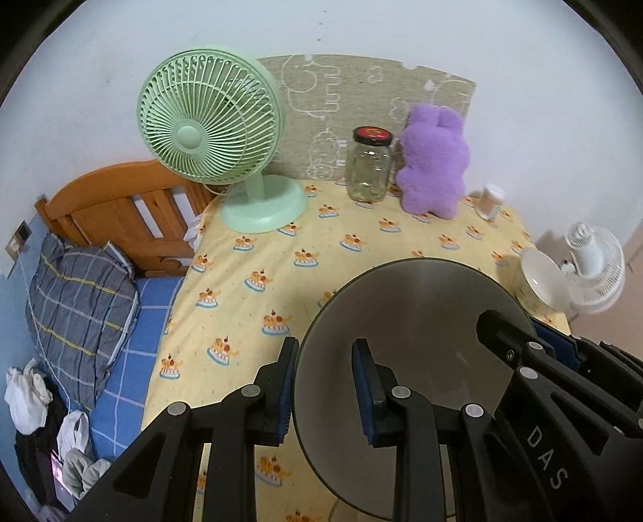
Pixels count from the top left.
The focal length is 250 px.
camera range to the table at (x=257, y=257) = 384 mm
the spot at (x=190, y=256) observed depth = 717 mm
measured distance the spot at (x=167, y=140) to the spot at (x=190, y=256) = 550 mm
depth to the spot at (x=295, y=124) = 419 mm
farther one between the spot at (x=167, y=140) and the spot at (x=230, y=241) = the spot at (x=230, y=241)
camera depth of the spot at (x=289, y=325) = 317 mm
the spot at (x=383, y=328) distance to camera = 127 mm
